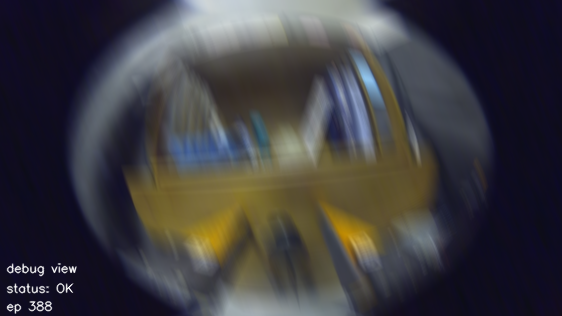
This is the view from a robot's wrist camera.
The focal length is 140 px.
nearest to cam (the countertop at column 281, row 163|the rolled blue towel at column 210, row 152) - The countertop
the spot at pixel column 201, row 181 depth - 14 cm
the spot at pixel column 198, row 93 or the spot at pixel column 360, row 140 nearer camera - The spot at pixel column 360, row 140
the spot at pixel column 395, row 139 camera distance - 25 cm
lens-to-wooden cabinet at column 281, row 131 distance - 56 cm
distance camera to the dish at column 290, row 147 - 29 cm
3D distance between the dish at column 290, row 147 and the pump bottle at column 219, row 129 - 33 cm
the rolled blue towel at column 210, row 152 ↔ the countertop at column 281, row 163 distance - 16 cm
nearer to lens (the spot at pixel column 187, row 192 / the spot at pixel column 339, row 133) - The spot at pixel column 187, row 192
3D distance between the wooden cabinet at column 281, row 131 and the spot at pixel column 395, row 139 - 42 cm
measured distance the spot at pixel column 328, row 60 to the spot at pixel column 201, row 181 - 54 cm
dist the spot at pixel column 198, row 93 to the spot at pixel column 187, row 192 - 45 cm
